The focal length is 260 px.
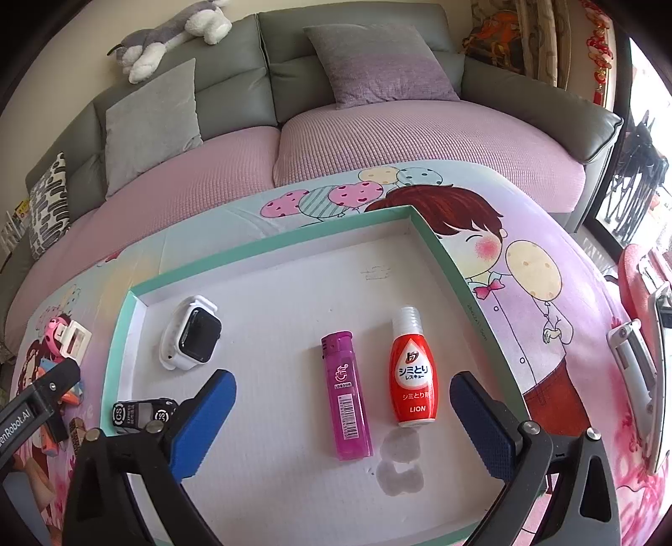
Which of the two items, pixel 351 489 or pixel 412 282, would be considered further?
pixel 412 282

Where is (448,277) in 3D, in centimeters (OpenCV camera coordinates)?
(7.7, -1.4, 17.4)

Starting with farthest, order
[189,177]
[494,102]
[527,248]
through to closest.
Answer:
[494,102] > [189,177] > [527,248]

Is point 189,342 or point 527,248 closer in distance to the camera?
point 189,342

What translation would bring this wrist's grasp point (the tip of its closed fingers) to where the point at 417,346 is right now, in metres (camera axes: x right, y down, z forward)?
(0.043, -0.008, 0.015)

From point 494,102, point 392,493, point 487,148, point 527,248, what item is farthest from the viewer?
point 494,102

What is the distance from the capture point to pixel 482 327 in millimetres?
141

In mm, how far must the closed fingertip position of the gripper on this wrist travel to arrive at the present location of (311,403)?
42

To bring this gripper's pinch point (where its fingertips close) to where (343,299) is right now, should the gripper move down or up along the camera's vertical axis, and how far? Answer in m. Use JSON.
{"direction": "up", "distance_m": 0.034}

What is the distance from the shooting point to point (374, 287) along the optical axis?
19.7 cm

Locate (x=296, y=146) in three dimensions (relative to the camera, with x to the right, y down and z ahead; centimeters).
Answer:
(-8.9, -30.2, 45.3)

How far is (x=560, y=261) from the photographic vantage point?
178mm

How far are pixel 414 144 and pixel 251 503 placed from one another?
50.7 cm

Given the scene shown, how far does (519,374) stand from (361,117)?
1.892ft

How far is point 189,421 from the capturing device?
0.068 metres

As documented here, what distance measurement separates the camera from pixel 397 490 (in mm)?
113

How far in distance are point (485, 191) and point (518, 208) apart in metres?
0.046

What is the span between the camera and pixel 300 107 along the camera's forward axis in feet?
2.223

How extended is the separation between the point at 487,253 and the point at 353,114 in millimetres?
519

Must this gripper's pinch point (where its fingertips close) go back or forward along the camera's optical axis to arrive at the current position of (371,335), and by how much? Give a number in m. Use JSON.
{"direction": "forward", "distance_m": 0.044}

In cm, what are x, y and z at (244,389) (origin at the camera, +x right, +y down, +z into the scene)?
(-6.6, 6.4, 16.2)

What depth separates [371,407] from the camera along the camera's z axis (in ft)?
0.476

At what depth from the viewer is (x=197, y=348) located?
6.47 inches

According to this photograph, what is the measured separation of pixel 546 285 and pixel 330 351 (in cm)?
18.4

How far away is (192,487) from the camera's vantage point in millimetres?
120

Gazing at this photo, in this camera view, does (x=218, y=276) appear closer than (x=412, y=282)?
No

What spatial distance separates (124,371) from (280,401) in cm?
16.1
